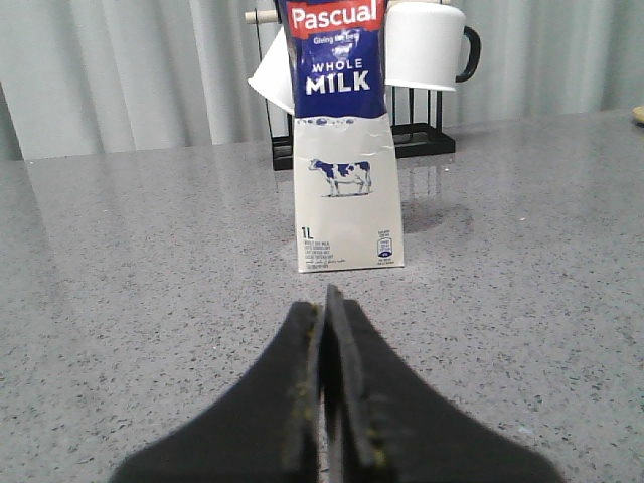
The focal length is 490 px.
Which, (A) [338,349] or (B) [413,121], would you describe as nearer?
(A) [338,349]

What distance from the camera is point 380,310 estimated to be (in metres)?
0.30

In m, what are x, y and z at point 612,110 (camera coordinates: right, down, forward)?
(0.451, -0.170, 0.776)

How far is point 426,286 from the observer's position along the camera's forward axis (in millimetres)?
318

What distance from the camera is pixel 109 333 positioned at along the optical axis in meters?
0.30

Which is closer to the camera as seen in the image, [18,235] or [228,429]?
[228,429]

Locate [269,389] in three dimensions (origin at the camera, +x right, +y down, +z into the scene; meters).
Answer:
(-0.008, 0.025, 0.072)

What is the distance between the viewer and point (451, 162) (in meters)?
0.58

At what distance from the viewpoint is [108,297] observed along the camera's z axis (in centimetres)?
33.7

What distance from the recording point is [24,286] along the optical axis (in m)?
0.36

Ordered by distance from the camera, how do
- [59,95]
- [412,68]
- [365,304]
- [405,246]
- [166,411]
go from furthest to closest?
1. [59,95]
2. [412,68]
3. [405,246]
4. [365,304]
5. [166,411]

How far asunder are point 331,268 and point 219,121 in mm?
487

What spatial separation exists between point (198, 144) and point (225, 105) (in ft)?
0.26

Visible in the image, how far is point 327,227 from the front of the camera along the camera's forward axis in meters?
0.33

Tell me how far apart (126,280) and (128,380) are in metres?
0.12

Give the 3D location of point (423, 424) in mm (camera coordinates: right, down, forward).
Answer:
(13, 26, 64)

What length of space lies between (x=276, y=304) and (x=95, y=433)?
12.3 cm

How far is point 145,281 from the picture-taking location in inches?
13.99

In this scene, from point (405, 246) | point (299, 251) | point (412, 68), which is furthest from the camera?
point (412, 68)

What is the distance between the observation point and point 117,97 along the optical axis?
2.428 feet

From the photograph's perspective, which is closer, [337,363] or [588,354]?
[337,363]

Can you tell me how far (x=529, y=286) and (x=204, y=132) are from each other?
593 millimetres

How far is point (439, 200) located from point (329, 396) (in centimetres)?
38.4
